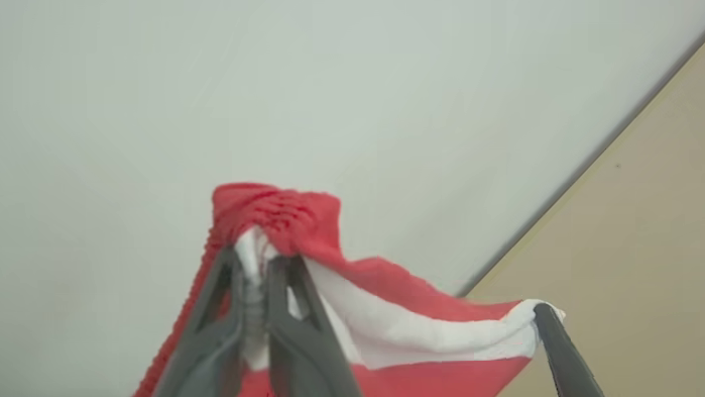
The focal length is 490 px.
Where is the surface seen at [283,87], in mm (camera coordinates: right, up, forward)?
(-81, 131, 583)

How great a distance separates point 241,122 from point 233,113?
17 mm

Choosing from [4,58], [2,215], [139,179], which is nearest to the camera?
[4,58]

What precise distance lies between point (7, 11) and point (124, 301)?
1.217 ft

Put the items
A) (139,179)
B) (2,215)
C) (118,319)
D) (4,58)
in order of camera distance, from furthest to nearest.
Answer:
(118,319) → (139,179) → (2,215) → (4,58)

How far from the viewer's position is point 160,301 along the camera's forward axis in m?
0.637

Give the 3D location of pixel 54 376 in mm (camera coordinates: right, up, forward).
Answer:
(-388, -234, 561)

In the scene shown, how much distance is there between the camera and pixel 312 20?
57.0 centimetres

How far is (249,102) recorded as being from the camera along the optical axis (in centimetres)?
56.5

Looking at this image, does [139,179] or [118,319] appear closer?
[139,179]

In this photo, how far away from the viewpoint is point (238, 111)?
56.0 cm

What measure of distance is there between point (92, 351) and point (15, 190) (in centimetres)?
27.3

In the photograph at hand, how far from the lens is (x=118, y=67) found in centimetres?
44.0

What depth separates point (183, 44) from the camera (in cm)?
47.4

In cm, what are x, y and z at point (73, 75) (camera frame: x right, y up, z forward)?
(-25.3, 11.6, 41.4)

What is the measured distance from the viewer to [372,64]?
0.635 meters

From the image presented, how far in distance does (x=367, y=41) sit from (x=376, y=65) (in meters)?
0.033

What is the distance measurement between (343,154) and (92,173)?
313 mm

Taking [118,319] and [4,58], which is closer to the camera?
[4,58]

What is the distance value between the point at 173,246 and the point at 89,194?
0.148 metres

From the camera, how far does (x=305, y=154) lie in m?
0.641

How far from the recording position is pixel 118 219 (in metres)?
0.523
